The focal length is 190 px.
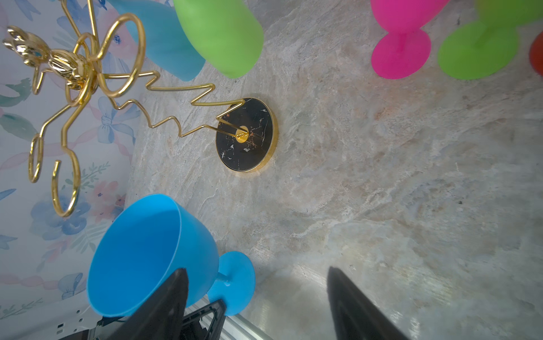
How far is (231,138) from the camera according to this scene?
432 mm

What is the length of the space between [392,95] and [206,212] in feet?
1.435

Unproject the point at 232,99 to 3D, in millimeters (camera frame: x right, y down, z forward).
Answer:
(-61, -161, 465)

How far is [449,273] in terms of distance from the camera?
25.2 cm

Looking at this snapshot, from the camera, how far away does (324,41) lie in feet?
1.181

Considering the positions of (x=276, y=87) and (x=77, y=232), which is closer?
(x=276, y=87)

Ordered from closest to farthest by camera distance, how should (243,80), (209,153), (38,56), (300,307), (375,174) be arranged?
1. (38,56)
2. (375,174)
3. (300,307)
4. (243,80)
5. (209,153)

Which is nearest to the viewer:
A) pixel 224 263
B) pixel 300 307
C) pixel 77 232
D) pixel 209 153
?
pixel 224 263

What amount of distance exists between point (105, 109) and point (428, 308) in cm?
90.7

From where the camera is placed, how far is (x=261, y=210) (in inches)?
15.85

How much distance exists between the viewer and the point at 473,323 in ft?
0.782

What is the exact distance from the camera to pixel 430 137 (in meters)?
0.273

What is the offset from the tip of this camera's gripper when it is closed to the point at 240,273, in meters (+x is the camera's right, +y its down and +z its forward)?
(-0.022, 0.084, 0.168)

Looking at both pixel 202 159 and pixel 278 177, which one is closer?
pixel 278 177

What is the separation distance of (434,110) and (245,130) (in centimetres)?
30.6

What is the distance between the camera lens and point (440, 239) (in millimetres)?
259

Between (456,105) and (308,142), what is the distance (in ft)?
0.679

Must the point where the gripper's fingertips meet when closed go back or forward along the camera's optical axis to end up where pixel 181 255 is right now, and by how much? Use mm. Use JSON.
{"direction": "forward", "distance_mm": 44}

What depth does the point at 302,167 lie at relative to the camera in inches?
14.34

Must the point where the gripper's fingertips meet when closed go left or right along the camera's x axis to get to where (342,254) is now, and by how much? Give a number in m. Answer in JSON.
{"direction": "right", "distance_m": 0.144}

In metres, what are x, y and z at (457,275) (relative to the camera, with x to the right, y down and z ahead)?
(0.264, 0.129, 0.249)

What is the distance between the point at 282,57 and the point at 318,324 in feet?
1.582

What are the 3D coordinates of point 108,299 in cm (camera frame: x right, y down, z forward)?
(-11.2, 9.2, 14.4)

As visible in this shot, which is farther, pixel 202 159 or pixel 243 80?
pixel 202 159

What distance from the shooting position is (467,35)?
0.258 meters

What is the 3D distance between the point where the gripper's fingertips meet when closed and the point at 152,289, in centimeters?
13.0

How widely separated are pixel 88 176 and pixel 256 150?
1.969 ft
